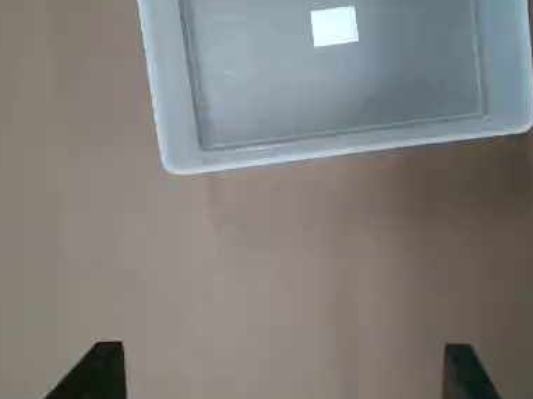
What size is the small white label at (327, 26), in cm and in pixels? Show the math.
True span ≈ 4.6 cm
Edges: (311, 29), (355, 23)
Span in pixels = √((355 - 311)² + (29 - 23)²) = 44 px
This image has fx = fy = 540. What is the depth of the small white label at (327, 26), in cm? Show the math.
Distance from the camera = focal length × true span / span in pixels = 540 × 4.6 / 44 = 56.5 cm
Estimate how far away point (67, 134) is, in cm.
56.4
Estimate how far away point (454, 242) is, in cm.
57.3
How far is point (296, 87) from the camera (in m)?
0.56
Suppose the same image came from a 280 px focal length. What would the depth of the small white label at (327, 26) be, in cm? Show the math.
Distance from the camera = focal length × true span / span in pixels = 280 × 4.6 / 44 = 29.3 cm
